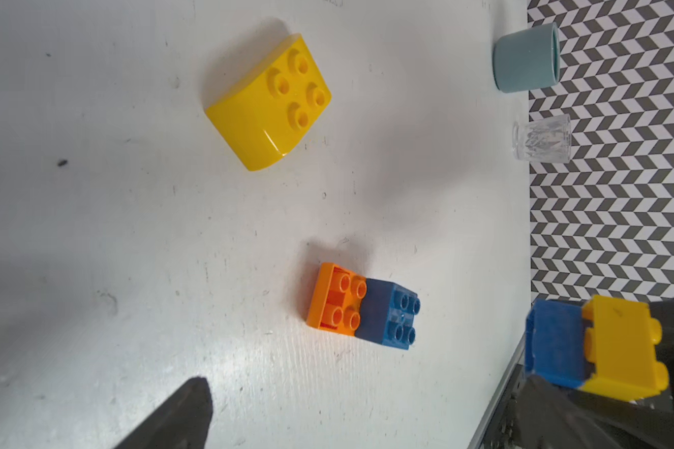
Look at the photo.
The small blue brick at pixel (390, 304) sits four inches from the gripper's fingertips.
Ignoring sideways offset, the orange oblong brick at pixel (339, 289) is ahead of the fingertips along the tool axis by three inches.
